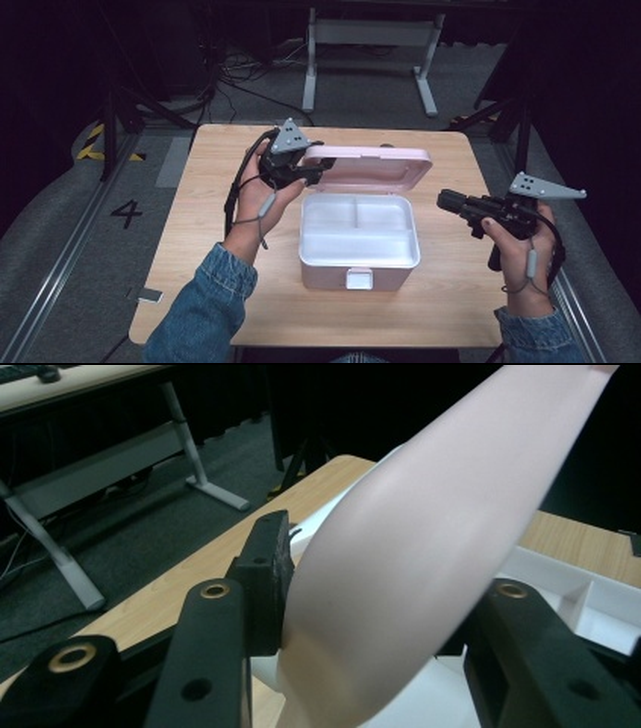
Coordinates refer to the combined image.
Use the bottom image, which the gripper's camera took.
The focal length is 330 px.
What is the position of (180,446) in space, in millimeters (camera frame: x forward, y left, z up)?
(1713, 734, 529)

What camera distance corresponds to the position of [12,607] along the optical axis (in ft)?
4.35

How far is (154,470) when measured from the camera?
2.12 meters

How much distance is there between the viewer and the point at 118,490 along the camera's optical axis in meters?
1.92

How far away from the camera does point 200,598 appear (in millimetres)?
73

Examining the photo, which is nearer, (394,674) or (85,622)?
(394,674)

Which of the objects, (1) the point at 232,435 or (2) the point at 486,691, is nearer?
(2) the point at 486,691

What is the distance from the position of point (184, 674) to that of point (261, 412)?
274.5 cm

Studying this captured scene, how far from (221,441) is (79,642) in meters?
2.51

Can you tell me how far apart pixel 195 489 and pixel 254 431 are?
81.1 centimetres

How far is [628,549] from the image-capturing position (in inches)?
16.22

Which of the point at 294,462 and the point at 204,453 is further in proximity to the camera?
the point at 204,453

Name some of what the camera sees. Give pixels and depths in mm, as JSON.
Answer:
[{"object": "lid", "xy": [423, 538], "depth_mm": 62}]

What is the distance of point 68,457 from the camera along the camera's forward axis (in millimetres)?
1505

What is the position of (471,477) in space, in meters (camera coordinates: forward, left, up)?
(0.063, -0.029, 0.013)

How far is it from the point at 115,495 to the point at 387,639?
88.00 inches

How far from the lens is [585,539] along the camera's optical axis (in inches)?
17.12

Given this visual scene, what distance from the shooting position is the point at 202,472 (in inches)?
71.12
